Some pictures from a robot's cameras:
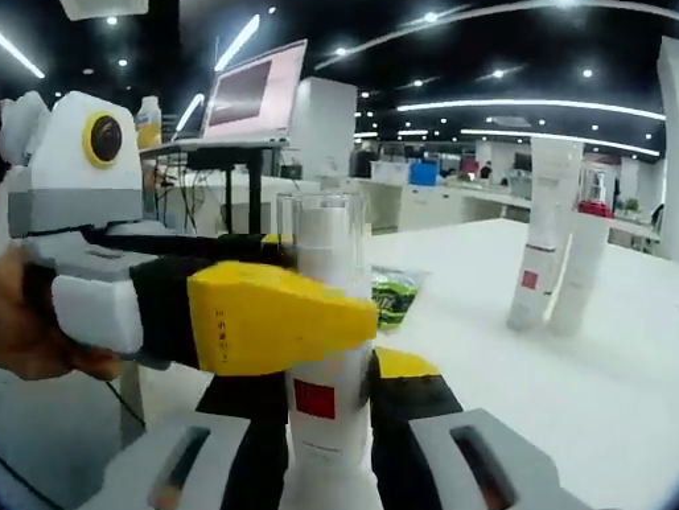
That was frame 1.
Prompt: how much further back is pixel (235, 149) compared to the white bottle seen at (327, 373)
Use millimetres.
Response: around 416 millimetres

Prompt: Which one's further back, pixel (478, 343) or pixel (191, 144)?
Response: pixel (191, 144)

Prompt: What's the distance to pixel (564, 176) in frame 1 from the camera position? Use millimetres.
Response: around 199 millimetres

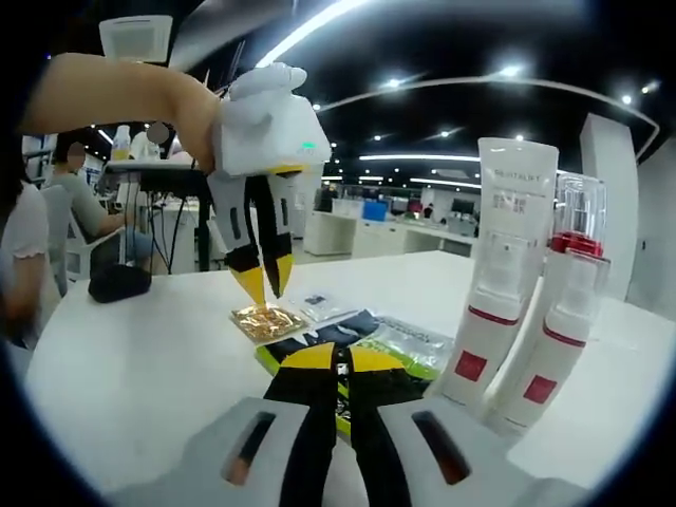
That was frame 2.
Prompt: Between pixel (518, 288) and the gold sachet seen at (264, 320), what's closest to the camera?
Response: pixel (518, 288)

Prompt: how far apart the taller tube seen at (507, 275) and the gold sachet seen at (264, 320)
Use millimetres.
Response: around 217 millimetres

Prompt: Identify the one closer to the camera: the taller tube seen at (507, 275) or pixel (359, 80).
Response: the taller tube seen at (507, 275)

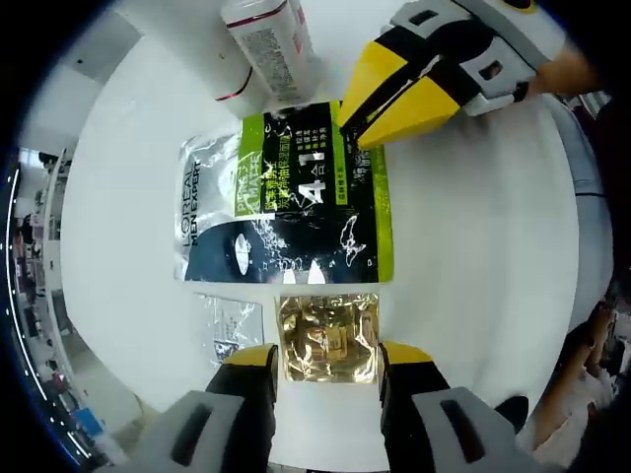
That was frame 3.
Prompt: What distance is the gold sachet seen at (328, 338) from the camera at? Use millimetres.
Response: around 121 millimetres

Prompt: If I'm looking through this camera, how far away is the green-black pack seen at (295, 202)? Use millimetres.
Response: around 121 millimetres

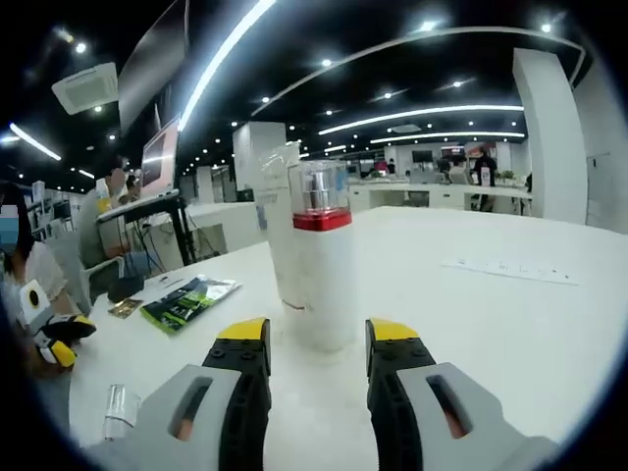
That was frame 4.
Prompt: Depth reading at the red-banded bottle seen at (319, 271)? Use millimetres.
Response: around 151 millimetres

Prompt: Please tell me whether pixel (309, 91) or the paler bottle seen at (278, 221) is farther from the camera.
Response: pixel (309, 91)

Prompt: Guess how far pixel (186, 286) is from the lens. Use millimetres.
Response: around 321 millimetres

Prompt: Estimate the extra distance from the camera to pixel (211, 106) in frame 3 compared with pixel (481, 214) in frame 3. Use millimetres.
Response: around 23 millimetres

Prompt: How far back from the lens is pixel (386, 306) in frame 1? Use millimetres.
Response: around 276 millimetres

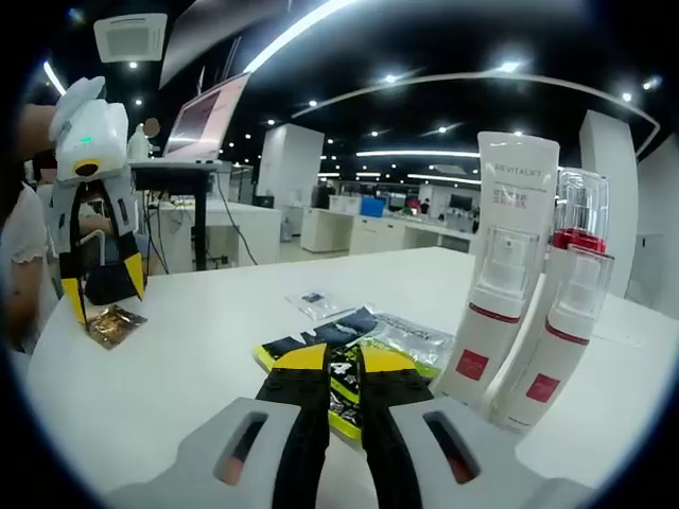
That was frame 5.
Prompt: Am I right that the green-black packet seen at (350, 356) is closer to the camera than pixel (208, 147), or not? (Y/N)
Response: Y

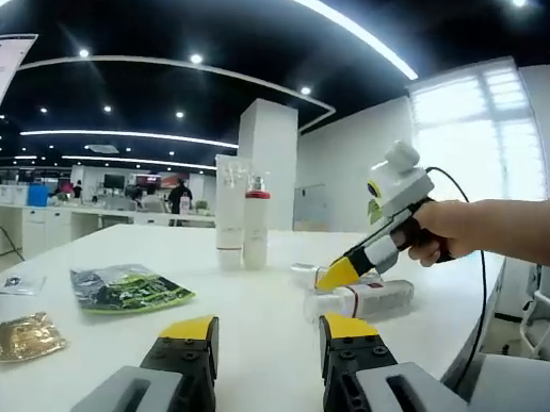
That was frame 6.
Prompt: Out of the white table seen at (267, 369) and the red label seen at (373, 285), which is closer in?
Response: the white table

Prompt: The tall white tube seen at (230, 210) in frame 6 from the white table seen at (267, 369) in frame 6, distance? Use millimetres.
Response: around 275 millimetres

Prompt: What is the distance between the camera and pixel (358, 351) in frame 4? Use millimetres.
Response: around 168 millimetres

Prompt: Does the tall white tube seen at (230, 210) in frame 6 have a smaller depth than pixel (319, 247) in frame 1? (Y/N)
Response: N

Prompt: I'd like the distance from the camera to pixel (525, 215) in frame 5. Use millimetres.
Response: around 98 millimetres

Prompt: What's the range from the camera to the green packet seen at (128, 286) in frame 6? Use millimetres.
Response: around 191 millimetres

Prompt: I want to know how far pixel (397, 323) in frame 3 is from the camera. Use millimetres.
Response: around 117 millimetres

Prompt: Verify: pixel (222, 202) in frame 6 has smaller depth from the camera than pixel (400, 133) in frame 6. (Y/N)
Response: Y

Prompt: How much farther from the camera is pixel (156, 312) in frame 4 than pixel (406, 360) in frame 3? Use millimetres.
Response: 147 millimetres

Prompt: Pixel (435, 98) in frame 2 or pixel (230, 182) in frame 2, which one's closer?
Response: pixel (230, 182) in frame 2

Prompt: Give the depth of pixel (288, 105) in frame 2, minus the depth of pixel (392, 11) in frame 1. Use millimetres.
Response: -2117 millimetres

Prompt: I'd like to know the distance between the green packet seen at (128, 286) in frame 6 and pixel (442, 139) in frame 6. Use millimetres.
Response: around 2835 millimetres

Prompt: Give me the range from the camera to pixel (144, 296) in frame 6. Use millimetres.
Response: around 178 millimetres

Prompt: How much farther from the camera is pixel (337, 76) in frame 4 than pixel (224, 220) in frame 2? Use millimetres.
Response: 2626 millimetres

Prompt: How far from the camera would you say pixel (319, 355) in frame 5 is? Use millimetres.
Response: around 97 millimetres

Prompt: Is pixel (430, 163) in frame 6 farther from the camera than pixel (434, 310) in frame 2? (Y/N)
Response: Y

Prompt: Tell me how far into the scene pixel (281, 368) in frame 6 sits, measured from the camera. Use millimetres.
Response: around 109 millimetres

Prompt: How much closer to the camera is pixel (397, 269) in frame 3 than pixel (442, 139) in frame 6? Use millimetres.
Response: 1832 millimetres

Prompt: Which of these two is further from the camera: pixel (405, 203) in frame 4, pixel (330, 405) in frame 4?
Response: pixel (405, 203) in frame 4

